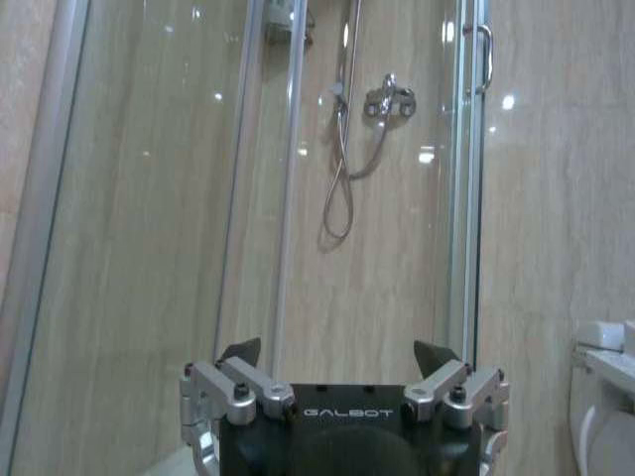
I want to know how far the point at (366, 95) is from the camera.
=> About 1.41 m
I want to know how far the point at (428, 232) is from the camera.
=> About 1.28 m
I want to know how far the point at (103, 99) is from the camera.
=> About 0.57 m
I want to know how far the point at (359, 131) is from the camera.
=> About 1.40 m
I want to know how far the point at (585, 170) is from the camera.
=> About 1.17 m
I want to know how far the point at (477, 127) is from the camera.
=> About 0.84 m
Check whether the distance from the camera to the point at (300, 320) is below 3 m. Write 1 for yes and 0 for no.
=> 1
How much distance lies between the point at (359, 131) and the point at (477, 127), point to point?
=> About 0.63 m
